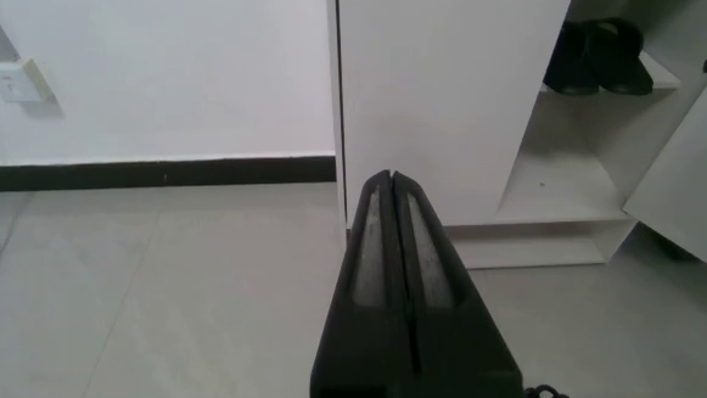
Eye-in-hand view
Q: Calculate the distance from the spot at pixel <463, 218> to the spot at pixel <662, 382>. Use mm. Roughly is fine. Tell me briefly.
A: Approximately 348 mm.
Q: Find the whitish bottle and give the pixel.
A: I can't find the whitish bottle in this picture.
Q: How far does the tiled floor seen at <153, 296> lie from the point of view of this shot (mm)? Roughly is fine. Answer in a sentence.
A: It's about 615 mm away.
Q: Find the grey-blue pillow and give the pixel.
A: I'd need a view that shows the grey-blue pillow, and this one doesn't.
